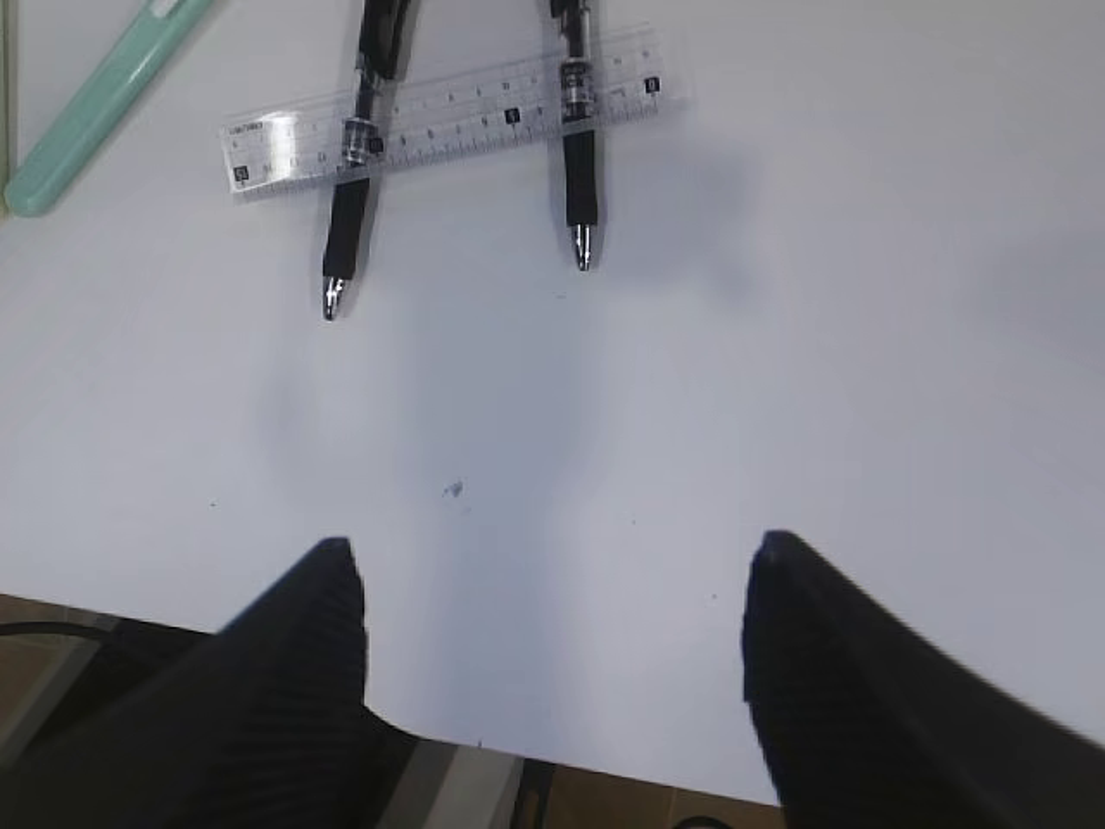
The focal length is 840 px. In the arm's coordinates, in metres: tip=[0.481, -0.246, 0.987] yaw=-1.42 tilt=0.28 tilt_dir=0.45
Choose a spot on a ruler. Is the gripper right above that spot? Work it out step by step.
Ruler: at (289, 147)
Spot straight below the gripper: (582, 366)
Offset right in the image ≈ -0.105 m
Offset up in the image ≈ 0.080 m
Image right, in the arm's axes = (cos(yaw), sin(yaw)) = (cos(-1.42), sin(-1.42)) = (0.150, -0.989)
Image up, in the arm's axes = (-sin(yaw), cos(yaw)) = (0.989, 0.150)
Move = offset right × image right + offset up × image up = -0.105 × (0.150, -0.989) + 0.080 × (0.989, 0.150) = (0.063, 0.116) m
Target = tip + move = (0.481, -0.246) + (0.063, 0.116) = (0.544, -0.130) m
Distance to move = √(0.063² + 0.116²) = 0.132 m
Lined up (within 0.02 m)? 0.132 ≥ 0.02, so no
